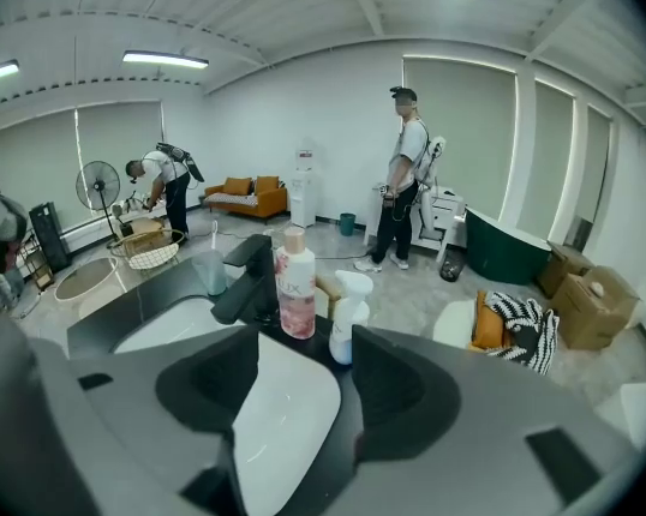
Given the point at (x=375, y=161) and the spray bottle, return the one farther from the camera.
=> My answer is the point at (x=375, y=161).
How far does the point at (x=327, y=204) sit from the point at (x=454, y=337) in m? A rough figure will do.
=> Somewhere around 2.4 m.
